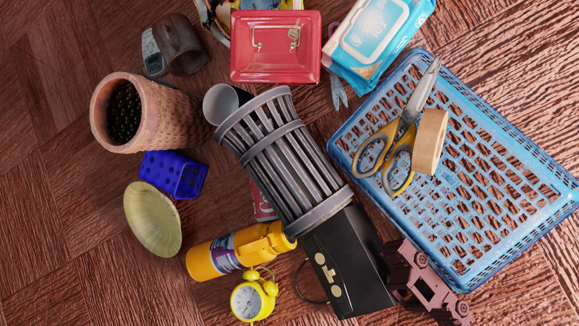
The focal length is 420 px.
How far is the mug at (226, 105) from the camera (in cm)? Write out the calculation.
Opposite edges: (209, 123), (247, 91)
True size across the view ≈ 10.1 cm
Apparent size = sqrt((247 - 209)^2 + (123 - 91)^2) = 50 px
Distance from the camera = focal length * true size / apparent size = 420 * 10.1 / 50 = 84.8 cm
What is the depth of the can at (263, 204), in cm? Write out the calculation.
Opposite edges: (250, 179), (275, 219)
True size across the view ≈ 9.6 cm
Apparent size = sqrt((275 - 250)^2 + (219 - 179)^2) = 47 px
Distance from the camera = focal length * true size / apparent size = 420 * 9.6 / 47 = 85.8 cm
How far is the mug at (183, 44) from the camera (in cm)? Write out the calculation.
Opposite edges: (164, 15), (193, 73)
True size across the view ≈ 13.9 cm
Apparent size = sqrt((193 - 164)^2 + (73 - 15)^2) = 65 px
Distance from the camera = focal length * true size / apparent size = 420 * 13.9 / 65 = 89.8 cm
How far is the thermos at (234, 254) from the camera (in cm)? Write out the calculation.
Opposite edges: (190, 275), (295, 238)
True size across the view ≈ 22.1 cm
Apparent size = sqrt((295 - 190)^2 + (275 - 238)^2) = 111 px
Distance from the camera = focal length * true size / apparent size = 420 * 22.1 / 111 = 83.6 cm
